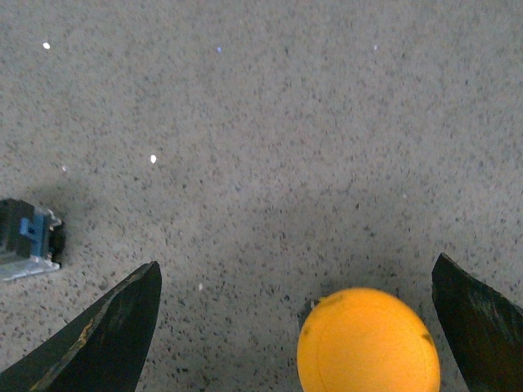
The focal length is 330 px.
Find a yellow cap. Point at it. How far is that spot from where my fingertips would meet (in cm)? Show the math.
Where the fingertips would meet: pixel (294, 260), depth ≈ 10.2 cm
Yellow cap: pixel (364, 342), depth ≈ 8.5 cm
Forward = object depth - fingertip depth = 8.5 - 10.2 = -1.7 cm
Right of the fingertips ≈ 1.7 cm
Down from the fingertips ≈ 1.9 cm
Distance = sqrt(forward^2 + right^2 + down^2) = sqrt((-1.7)^2 + 1.7^2 + 1.9^2) = 3.1 cm
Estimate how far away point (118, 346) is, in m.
0.076
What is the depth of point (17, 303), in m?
0.166
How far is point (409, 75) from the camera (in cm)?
22.1
